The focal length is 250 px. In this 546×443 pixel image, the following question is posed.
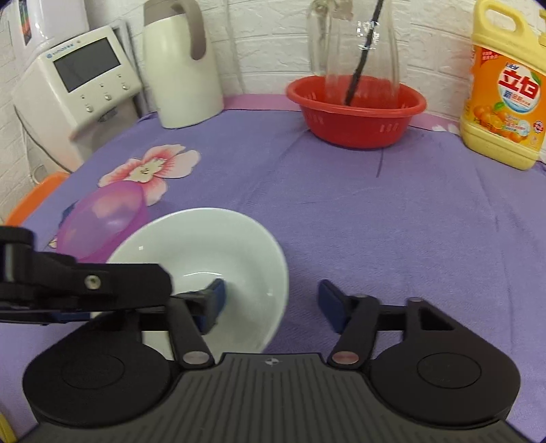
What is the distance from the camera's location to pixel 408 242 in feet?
0.603

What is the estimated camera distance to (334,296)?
0.340 ft

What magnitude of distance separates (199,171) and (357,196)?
0.593ft

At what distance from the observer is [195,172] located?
29.0cm

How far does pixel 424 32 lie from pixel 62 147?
0.790 meters

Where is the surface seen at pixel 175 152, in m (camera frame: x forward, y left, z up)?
(0.335, 0.140, 0.100)

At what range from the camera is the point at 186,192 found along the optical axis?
26.3 centimetres

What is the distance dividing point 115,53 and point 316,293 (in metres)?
0.670

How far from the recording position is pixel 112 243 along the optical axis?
0.160m

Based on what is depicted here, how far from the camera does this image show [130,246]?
14.6 cm

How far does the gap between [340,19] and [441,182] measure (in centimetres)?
21.2

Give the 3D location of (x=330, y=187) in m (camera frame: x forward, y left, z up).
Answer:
(0.243, -0.056, 0.033)

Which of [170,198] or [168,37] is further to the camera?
[168,37]

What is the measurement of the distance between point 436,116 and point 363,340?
0.438m

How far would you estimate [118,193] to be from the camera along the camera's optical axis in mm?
216

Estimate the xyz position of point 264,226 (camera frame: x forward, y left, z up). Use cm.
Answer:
(21.4, 0.7, -0.4)

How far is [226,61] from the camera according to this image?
432 millimetres

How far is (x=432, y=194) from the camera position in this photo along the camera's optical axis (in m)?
0.220

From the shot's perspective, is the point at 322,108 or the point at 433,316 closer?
the point at 433,316

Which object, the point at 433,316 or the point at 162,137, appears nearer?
the point at 433,316

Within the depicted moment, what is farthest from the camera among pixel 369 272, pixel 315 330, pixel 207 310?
pixel 369 272

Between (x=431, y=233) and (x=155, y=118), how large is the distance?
55.0 centimetres

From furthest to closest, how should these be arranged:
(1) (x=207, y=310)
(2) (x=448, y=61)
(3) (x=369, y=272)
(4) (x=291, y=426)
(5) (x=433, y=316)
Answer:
(2) (x=448, y=61), (3) (x=369, y=272), (1) (x=207, y=310), (5) (x=433, y=316), (4) (x=291, y=426)
